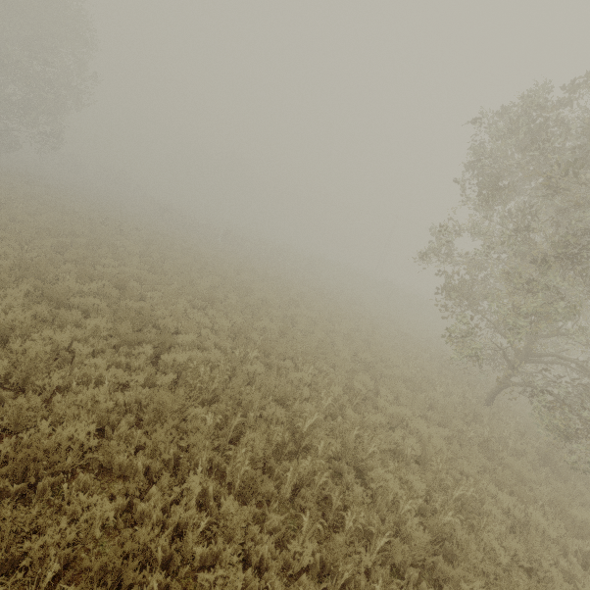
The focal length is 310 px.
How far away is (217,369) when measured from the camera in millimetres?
8065

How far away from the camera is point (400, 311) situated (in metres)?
29.8

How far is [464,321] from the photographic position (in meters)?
10.2

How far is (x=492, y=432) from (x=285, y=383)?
22.7 ft

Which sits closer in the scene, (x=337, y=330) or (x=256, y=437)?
(x=256, y=437)

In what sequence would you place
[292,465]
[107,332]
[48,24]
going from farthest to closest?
[48,24], [107,332], [292,465]

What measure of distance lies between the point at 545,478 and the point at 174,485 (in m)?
9.92

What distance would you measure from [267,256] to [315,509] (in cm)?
3039

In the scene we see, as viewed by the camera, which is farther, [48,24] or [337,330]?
[48,24]

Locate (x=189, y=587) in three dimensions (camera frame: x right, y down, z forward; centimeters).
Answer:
(-129, 358, 391)

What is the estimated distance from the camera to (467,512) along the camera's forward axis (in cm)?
619

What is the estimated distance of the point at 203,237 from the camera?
102ft

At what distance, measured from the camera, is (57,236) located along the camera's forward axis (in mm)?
14571

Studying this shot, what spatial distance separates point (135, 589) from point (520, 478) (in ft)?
29.8

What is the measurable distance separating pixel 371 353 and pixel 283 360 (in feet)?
14.0

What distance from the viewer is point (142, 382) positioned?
6.72 metres

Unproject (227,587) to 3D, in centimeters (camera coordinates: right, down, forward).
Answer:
(-80, 348, 381)

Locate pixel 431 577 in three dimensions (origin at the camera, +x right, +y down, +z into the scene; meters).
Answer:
(2.19, 4.54, 5.17)

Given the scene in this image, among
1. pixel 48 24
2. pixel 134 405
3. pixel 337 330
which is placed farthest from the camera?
pixel 48 24

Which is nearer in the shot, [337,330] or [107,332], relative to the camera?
[107,332]

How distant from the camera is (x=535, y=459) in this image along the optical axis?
9.36 meters

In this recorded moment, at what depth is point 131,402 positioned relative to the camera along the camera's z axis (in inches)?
247
